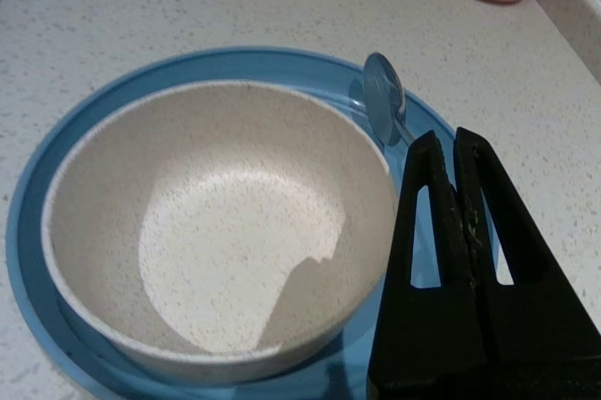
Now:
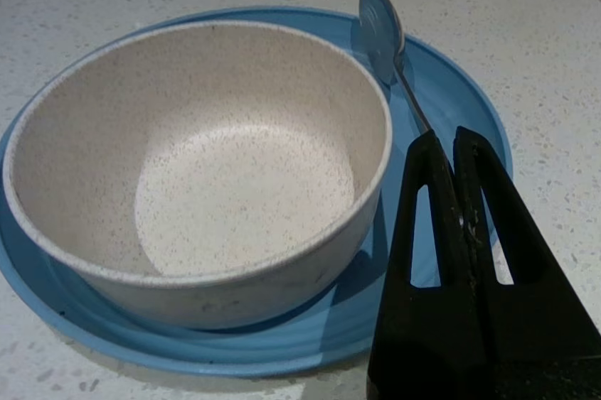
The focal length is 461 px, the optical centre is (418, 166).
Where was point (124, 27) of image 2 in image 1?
[137, 37]
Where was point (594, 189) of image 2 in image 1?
[563, 252]
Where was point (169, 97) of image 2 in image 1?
[193, 132]
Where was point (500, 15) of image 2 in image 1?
[494, 67]
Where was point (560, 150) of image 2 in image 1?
[536, 212]
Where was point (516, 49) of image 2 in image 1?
[506, 104]
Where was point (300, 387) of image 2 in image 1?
out of view
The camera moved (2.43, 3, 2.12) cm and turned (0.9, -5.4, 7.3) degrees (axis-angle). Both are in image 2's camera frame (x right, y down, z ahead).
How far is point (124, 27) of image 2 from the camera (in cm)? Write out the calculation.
In image 1: (137, 37)
Lens distortion: small
Without the rotation = (137, 37) rotated by (-0.9, 5.4, -7.3) degrees = (182, 83)
Disparity in x = 182 - 124 = 58 px
Pixels from centre = 182 - 418 = -236 px
Depth = (focal length × move right - pixels from centre × move ahead) / disparity = (461 × 2.43 - (-236) × 2.12) / 58 = (1120.23 - (-500.32)) / 58 = 1620.55 / 58 = 27.9 cm
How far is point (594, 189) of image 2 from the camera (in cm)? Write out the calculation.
In image 1: (563, 252)
Lens distortion: small
Without the rotation = (563, 252) rotated by (-0.9, 5.4, -7.3) degrees = (624, 240)
Disparity in y = 240 - 189 = 51 px
Pixels from centre = 240 - 166 = 74 px
Depth = (focal length × move down - pixels from centre × move ahead) / disparity = (461 × 3 - 74 × 2.12) / 51 = (1383 - 156.88) / 51 = 1226.12 / 51 = 24.0 cm
